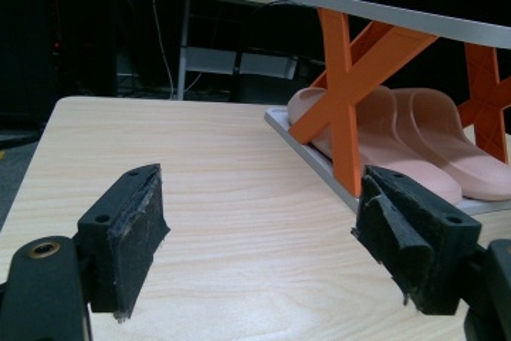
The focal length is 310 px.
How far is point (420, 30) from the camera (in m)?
0.221
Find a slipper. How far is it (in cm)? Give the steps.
Location: (429, 124)
Opposite edges: (397, 90), (506, 198)
Span in pixels = sqrt((506 - 397)^2 + (198 - 90)^2) = 153 px
Actual span ≈ 16.4 cm
Depth = focal length * actual span / span in pixels = 310 * 16.4 / 153 = 33.2 cm
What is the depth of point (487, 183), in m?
0.321
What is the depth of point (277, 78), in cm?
145.2
